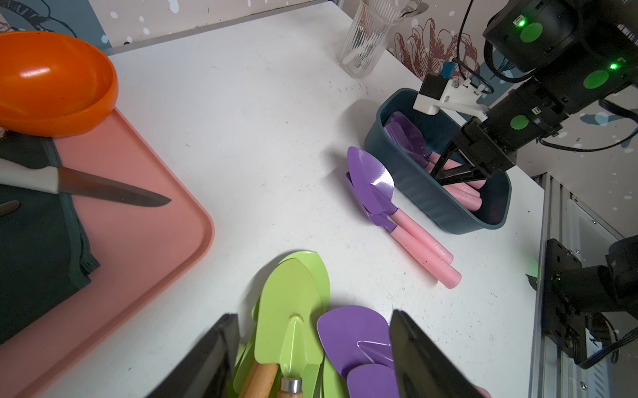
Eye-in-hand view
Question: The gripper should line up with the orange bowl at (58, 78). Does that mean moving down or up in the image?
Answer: up

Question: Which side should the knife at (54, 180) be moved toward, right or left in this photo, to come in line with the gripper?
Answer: right

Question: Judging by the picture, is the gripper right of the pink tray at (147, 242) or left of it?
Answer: right

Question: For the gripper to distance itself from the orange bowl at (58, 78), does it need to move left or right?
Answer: right

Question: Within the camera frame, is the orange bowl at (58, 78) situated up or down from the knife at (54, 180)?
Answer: up

